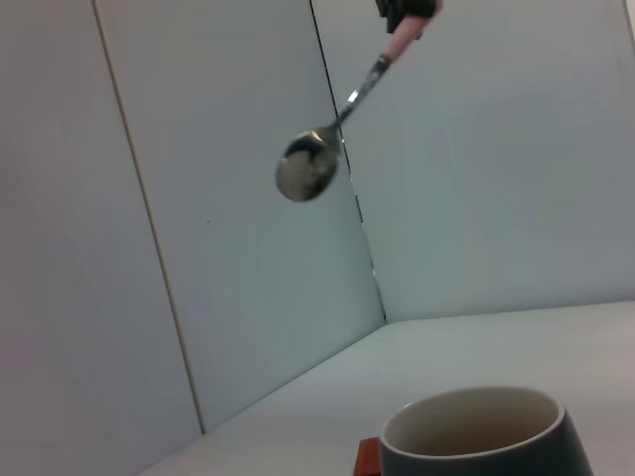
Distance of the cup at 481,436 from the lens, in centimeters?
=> 26.8 cm
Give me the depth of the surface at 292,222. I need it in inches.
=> 31.2 in
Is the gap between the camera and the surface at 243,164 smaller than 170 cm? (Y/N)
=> Y
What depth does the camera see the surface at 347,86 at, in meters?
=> 0.905 m
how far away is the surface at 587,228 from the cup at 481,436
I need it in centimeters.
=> 54.7 cm
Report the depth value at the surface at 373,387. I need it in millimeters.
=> 633 mm
